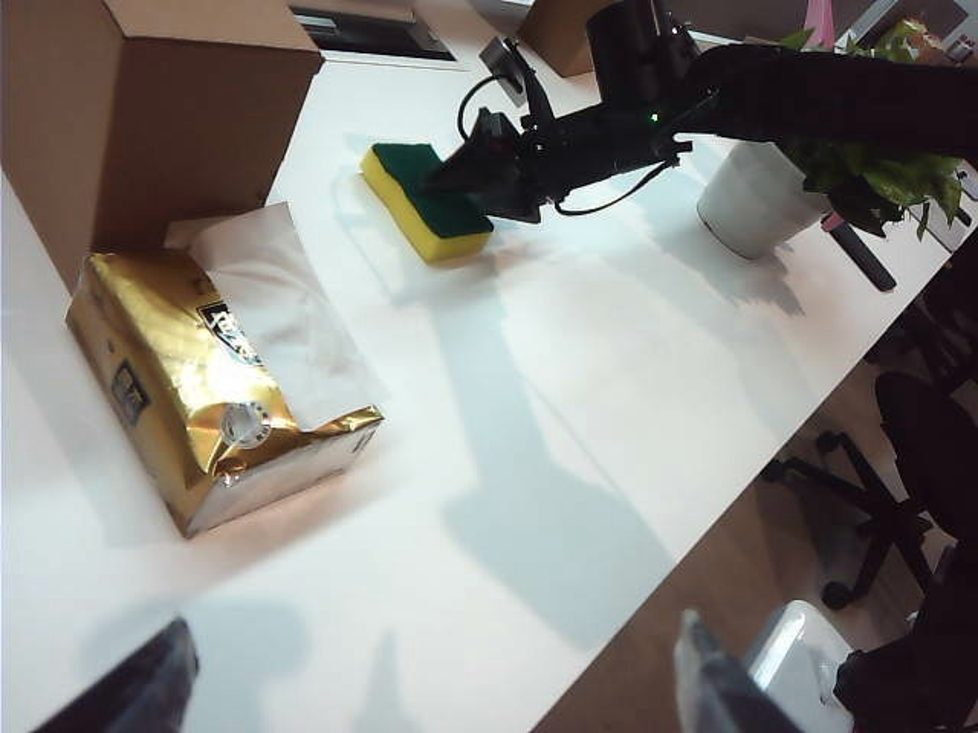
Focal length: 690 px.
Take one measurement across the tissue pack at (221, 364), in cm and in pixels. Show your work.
Real size ~ 14.0 cm
Edges: (159, 251), (291, 492)
Size in the image = sqrt((291 - 159)**2 + (492 - 251)**2) = 275 px
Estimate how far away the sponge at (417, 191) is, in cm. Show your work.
Real size ~ 11.4 cm
Edges: (380, 143), (467, 254)
Size in the image = sqrt((467 - 380)**2 + (254 - 143)**2) = 141 px
Depth = focal length * real size / size in the image = 690 * 11.4 / 141 = 55.8 cm
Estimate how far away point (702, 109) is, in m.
0.477
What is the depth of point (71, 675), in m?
0.282
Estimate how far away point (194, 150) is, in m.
0.327
